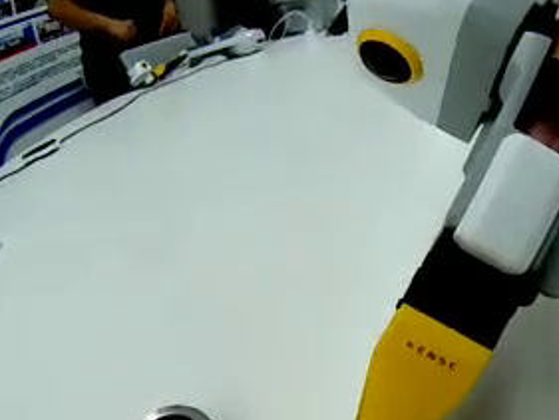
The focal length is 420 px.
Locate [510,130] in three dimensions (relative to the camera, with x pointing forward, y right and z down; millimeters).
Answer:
(92, 55, -21)

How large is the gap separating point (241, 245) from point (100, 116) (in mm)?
897

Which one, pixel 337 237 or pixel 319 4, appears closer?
pixel 337 237

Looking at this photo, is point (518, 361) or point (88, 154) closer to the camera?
point (518, 361)

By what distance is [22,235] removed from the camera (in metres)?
0.433

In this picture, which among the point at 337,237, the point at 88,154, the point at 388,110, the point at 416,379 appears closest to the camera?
the point at 416,379

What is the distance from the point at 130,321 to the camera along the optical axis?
24.2 cm

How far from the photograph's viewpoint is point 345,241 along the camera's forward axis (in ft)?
0.850

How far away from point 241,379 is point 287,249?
10.0 cm

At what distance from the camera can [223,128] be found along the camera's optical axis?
22.06 inches

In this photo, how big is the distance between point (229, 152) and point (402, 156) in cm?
19.4

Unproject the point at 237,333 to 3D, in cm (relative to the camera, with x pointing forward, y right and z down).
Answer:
(21.0, -2.3, 6.2)

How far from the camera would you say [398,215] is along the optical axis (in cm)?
27.0

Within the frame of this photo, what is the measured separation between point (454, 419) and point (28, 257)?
40.1 centimetres

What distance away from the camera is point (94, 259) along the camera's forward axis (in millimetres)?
325

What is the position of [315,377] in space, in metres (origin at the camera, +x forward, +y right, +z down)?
(0.173, 0.014, 0.072)

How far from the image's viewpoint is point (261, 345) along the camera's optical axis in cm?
19.8

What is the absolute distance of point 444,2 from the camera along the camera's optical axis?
0.366ft

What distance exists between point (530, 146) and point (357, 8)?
0.085 metres

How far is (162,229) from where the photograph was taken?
0.338 m

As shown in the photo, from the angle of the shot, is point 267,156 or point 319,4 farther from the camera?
point 319,4

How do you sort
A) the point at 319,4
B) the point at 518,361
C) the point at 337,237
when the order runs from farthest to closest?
the point at 319,4 → the point at 337,237 → the point at 518,361

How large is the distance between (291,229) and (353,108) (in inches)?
10.89
